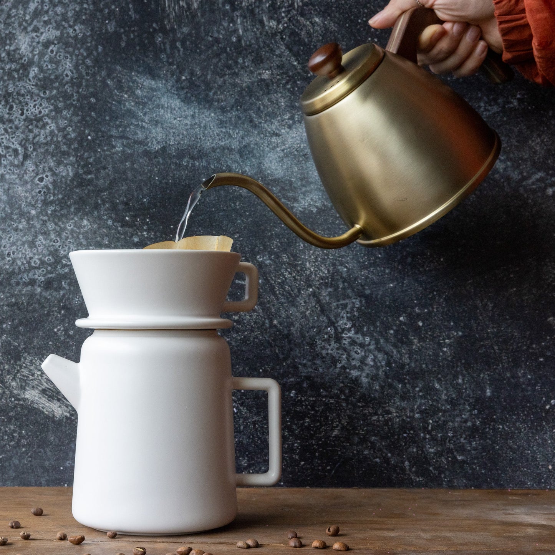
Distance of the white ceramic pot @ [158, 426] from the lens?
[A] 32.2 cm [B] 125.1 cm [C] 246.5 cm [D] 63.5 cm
D
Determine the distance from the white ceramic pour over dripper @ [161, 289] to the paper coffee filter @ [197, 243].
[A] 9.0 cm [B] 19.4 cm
A
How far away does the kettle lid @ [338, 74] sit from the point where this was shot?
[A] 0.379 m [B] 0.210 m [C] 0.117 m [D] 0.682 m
D
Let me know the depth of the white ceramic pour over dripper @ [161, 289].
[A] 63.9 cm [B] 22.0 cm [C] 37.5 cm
A
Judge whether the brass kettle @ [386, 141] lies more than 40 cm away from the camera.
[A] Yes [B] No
A
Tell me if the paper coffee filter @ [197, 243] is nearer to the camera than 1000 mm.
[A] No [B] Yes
B
